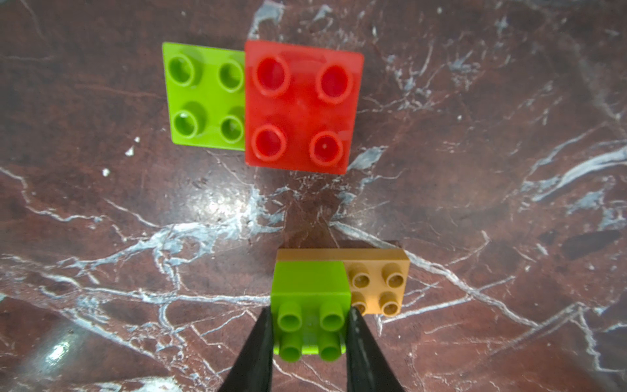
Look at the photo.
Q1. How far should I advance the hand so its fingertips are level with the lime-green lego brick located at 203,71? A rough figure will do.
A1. About 2 cm.

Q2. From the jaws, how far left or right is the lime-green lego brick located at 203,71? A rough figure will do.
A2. Maybe 4 cm left.

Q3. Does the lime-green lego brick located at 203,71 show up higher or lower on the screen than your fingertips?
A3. In the 2D image, the lime-green lego brick located at 203,71 appears higher than the fingertips.

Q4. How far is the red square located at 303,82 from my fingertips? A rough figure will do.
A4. 9 cm.

